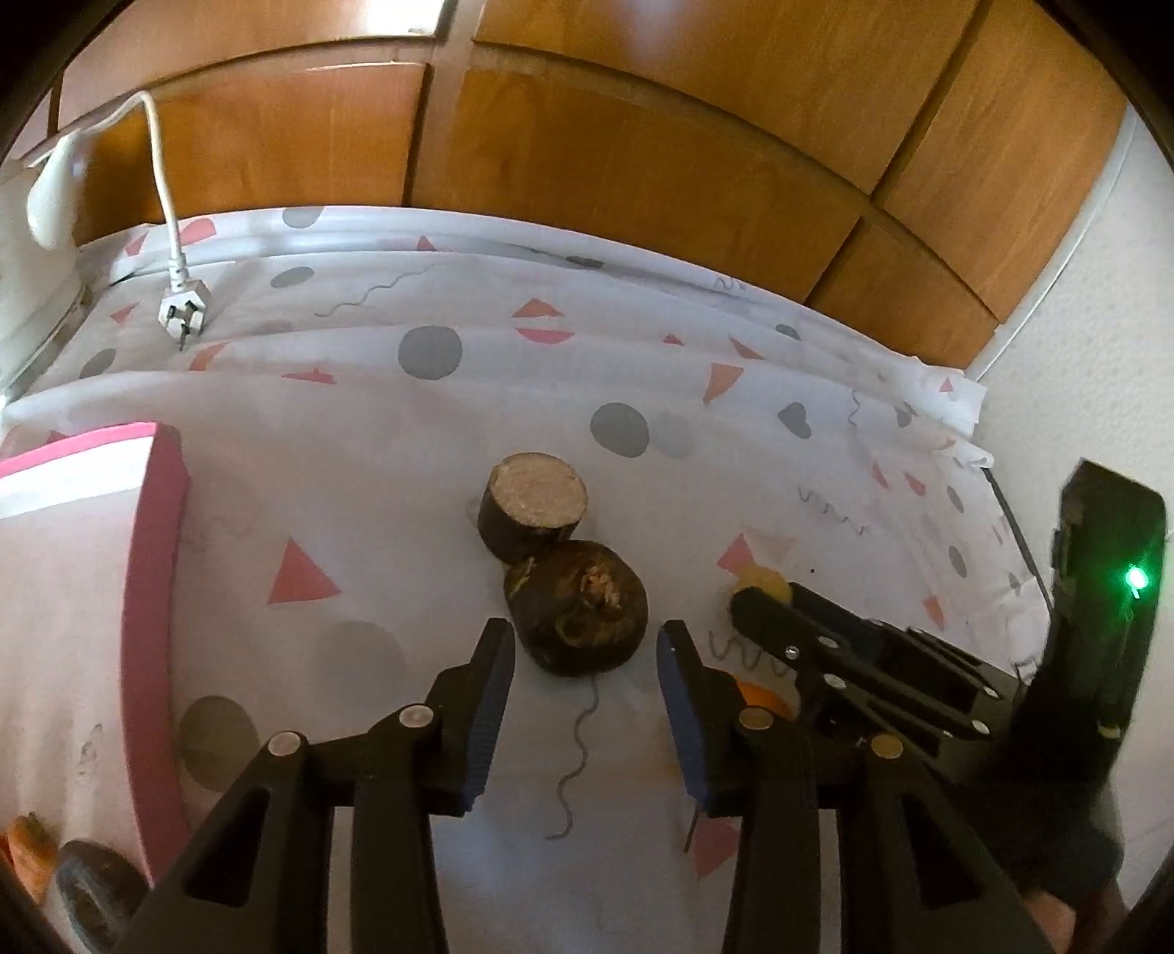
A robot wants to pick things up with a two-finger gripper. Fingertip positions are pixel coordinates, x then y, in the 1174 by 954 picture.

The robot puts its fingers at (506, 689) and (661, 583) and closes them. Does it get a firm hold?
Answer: Yes

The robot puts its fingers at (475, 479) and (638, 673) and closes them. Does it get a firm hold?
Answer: Yes

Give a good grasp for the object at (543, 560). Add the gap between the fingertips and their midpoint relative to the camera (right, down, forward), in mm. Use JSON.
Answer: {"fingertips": [[467, 600], [622, 542]], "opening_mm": 63, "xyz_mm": [-11, 20, 153]}

